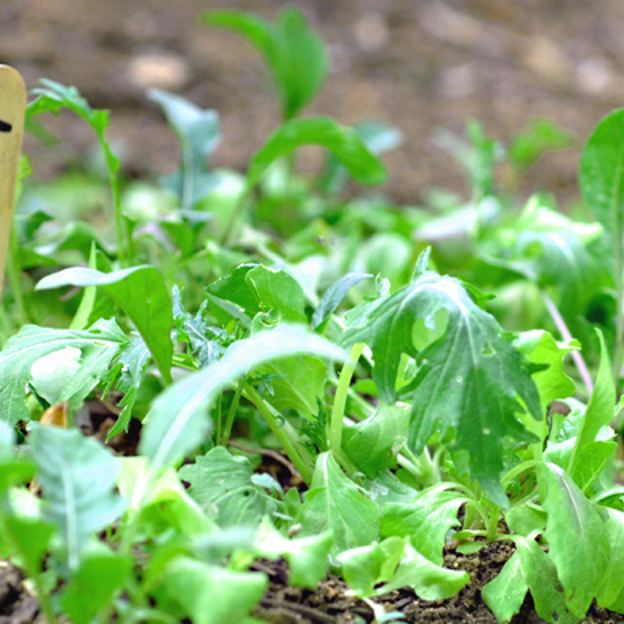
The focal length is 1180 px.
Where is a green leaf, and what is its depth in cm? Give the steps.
Pixel: (452, 373)
Opposite edges: (397, 292), (504, 503)
Apparent size = √((504 − 397)² + (503 − 292)²) = 237 px
Real size ≈ 6.1 cm
Depth = focal length × real size ÷ apparent size = 1180 × 6.1 ÷ 237 = 30.4 cm
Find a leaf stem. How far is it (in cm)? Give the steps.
Pixel: (618, 309)
Opposite edges: (616, 391), (621, 232)
Apparent size = √((621 − 616)² + (391 − 232)²) = 159 px
Real size ≈ 5.5 cm
Depth = focal length × real size ÷ apparent size = 1180 × 5.5 ÷ 159 = 40.8 cm
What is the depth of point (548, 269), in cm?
42.5
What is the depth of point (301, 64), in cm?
54.5
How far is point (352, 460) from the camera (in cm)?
34.2
